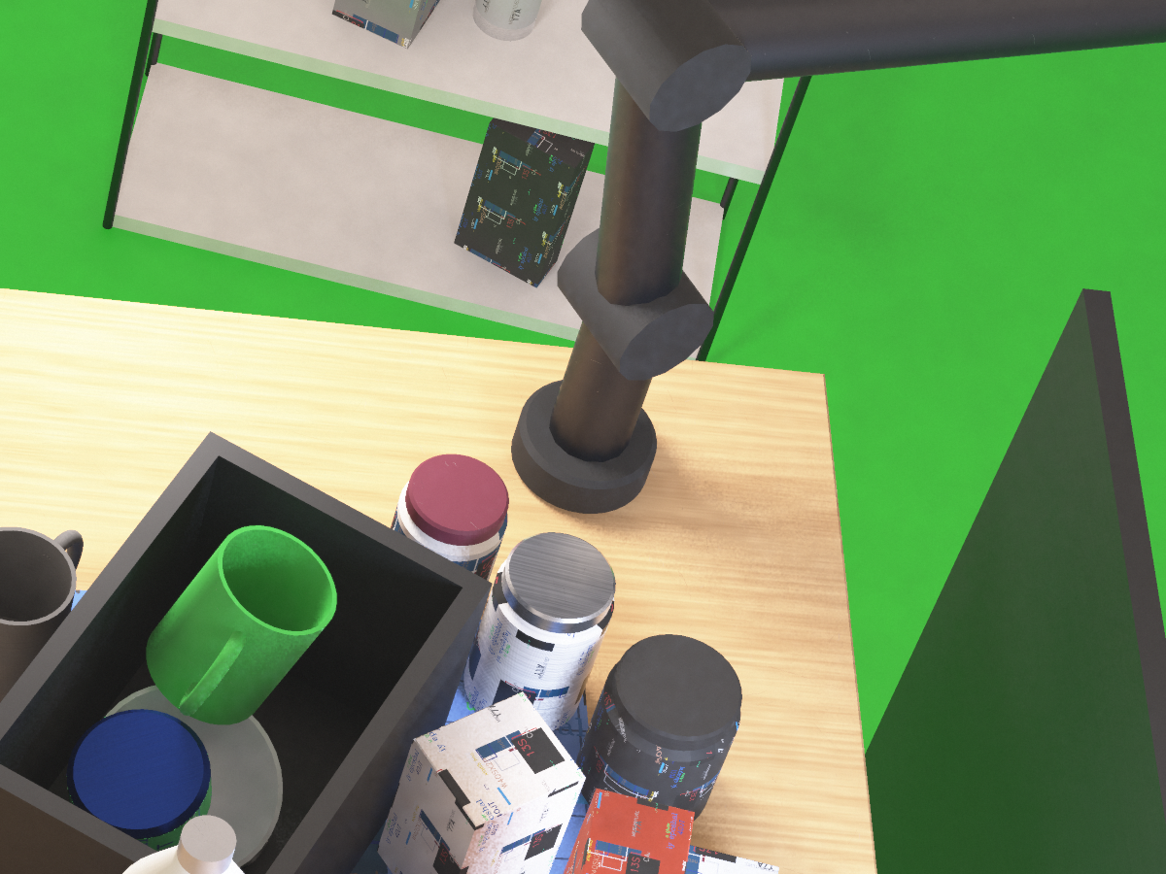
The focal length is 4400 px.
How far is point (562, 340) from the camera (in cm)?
411.1
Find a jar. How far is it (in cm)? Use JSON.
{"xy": [542, 626], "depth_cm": 274.4}
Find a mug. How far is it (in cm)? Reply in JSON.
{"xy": [33, 594], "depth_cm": 277.4}
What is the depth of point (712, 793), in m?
2.84
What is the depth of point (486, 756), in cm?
266.1
